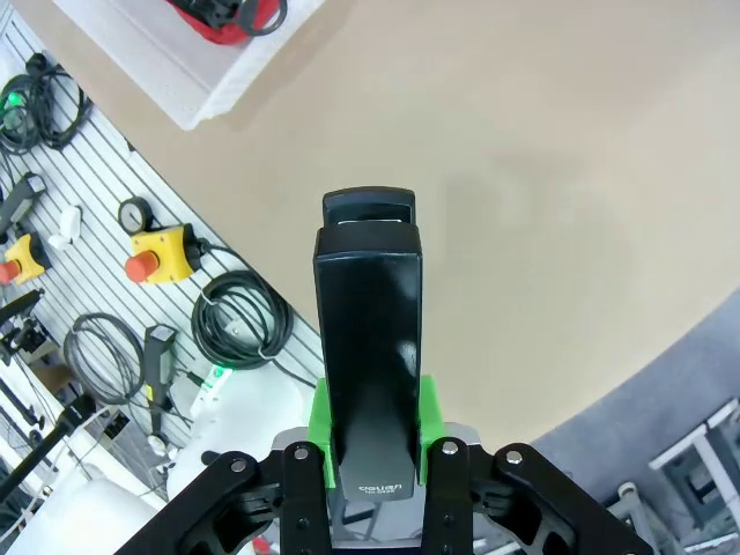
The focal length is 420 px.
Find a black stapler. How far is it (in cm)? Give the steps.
Pixel: (367, 357)
Edges: (322, 344), (420, 344)
Span in the image = 420 − 322 = 98 px
True span ≈ 2.5 cm
Distance from the camera = focal length × true span ÷ span in the image = 420 × 2.5 ÷ 98 = 10.7 cm
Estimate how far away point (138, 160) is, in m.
0.543
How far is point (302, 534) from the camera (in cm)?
7.6
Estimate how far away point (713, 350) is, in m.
1.250
